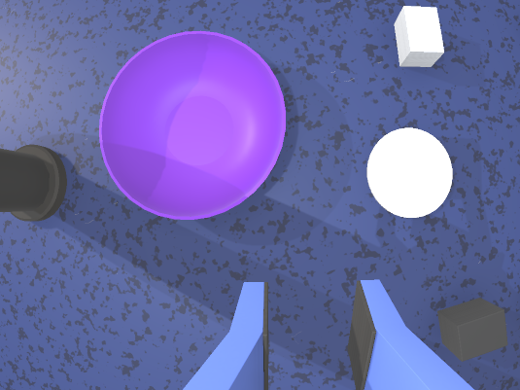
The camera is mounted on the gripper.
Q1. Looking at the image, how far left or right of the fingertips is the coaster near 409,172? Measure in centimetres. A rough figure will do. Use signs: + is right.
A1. 13

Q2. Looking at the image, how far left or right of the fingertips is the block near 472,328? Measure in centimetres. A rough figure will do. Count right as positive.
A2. 18

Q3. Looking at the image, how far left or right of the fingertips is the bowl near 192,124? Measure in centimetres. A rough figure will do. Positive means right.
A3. -9

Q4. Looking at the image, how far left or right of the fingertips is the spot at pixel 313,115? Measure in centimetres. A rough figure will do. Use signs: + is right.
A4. 3

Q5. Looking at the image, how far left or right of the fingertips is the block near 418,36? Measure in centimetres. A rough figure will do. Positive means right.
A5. 13

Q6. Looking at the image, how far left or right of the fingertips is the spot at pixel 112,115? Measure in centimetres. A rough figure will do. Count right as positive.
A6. -17

